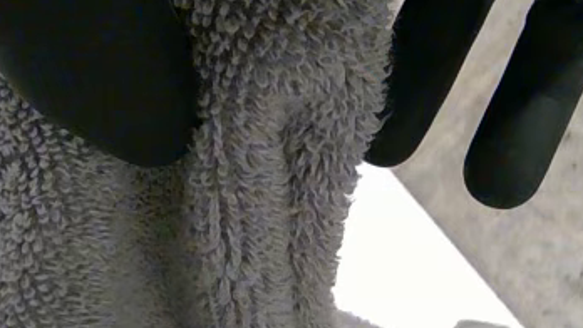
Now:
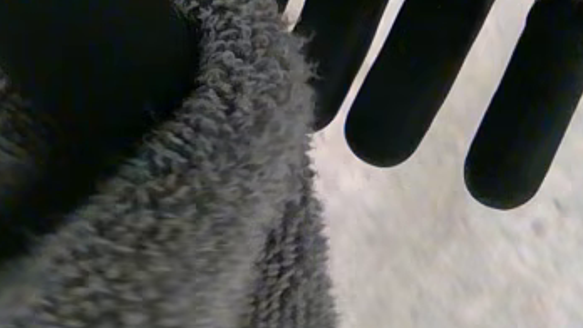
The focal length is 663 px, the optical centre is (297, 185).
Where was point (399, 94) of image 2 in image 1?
moved
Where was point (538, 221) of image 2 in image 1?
out of view
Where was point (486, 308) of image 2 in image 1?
out of view
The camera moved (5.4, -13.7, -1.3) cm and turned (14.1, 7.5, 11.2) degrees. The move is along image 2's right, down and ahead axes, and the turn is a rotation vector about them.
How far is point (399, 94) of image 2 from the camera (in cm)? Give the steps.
In image 1: it moved, so can't triangulate
Estimated depth: about 13.4 cm
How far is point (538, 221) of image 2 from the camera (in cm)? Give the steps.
In image 1: out of view, so can't triangulate
Estimated depth: about 63.2 cm
